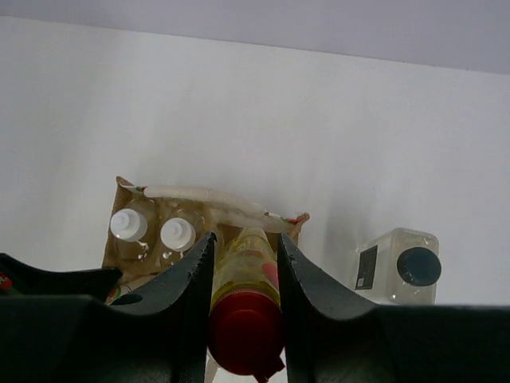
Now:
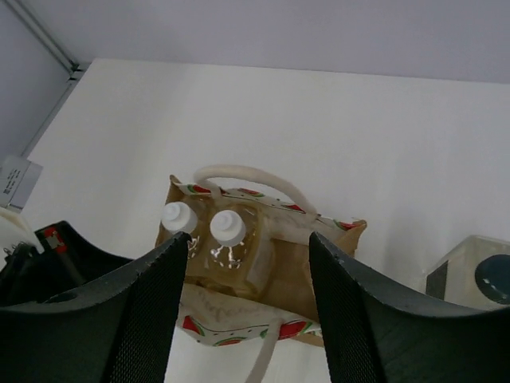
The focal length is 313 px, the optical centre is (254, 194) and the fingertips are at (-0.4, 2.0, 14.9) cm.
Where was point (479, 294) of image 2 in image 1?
[399, 278]
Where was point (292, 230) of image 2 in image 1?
[241, 219]
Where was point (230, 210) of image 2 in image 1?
[180, 217]
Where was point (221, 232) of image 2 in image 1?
[172, 241]
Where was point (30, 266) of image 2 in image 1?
out of view
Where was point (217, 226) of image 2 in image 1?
[168, 236]
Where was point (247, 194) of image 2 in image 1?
[197, 199]
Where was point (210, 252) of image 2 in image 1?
[162, 254]
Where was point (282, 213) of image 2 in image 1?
[231, 207]
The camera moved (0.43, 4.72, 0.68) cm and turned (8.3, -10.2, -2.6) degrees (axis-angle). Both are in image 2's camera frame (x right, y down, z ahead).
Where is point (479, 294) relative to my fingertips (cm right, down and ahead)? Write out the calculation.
Same point in image 1: (399, 278)
Lens distortion: small
Without the rotation = (399, 278) rotated by (-8.3, 10.2, 2.6) degrees = (479, 351)
Parallax in y = 351 - 294 = 57 px
Pixels from centre = 351 - 194 = 157 px
Depth = (focal length * move down - pixels from centre * move ahead) / parallax = (313 * 4.72 - 157 * 0.68) / 57 = (1477.36 - 106.76) / 57 = 1370.6 / 57 = 24.0 cm
Right of the camera ~ 17.5 cm
Down from the camera ~ 7.8 cm
From the fingertips = (right, down, depth) - fingertips = (17.5, 7.8, 24.0) - (-0.4, 2.0, 14.9) = (17.9, 5.8, 9.1) cm
Is that point where the fingertips would close? no
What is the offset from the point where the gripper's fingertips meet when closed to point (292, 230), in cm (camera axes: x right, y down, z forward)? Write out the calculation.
Same point in image 1: (241, 219)
Lens distortion: small
Without the rotation = (241, 219) rotated by (-8.3, 10.2, 2.6) degrees = (295, 267)
Parallax in y = 267 - 230 = 37 px
Pixels from centre = 267 - 194 = 73 px
Depth = (focal length * move down - pixels from centre * move ahead) / parallax = (313 * 4.72 - 73 * 0.68) / 37 = (1477.36 - 49.64) / 37 = 1427.72 / 37 = 38.6 cm
Right of the camera = (x - centre x) * depth / focal length = (292 - 254) * 38.6 / 313 = 4.7 cm
Down from the camera = (y - centre y) * depth / focal length = (230 - 194) * 38.6 / 313 = 4.4 cm
From the fingertips = (right, down, depth) - fingertips = (4.7, 4.4, 38.6) - (-0.4, 2.0, 14.9) = (5.1, 2.4, 23.7) cm
Is that point where the fingertips would close? no
